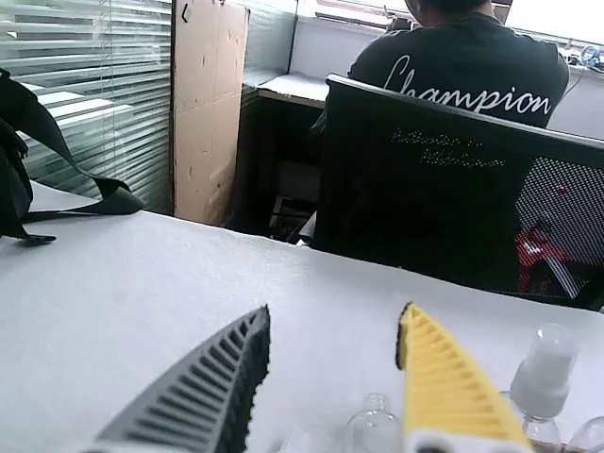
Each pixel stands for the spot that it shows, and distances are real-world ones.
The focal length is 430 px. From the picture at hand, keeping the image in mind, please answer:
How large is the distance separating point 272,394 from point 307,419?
0.03m

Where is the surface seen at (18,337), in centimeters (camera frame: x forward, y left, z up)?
(28.7, 18.6, -7.6)

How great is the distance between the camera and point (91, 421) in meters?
0.25

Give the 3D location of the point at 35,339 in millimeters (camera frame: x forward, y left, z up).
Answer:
(287, 174, -77)

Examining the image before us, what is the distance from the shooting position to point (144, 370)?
28.0 centimetres

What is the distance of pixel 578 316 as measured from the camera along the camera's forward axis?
0.43 metres

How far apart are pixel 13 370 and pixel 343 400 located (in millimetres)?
209

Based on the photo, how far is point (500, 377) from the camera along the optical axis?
334mm

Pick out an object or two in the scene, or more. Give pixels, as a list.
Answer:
- white table (113, 273)

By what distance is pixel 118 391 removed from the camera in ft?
0.87

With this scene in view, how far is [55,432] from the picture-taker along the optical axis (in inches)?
9.40

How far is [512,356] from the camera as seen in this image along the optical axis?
14.05 inches

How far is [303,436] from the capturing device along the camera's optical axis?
0.26 metres
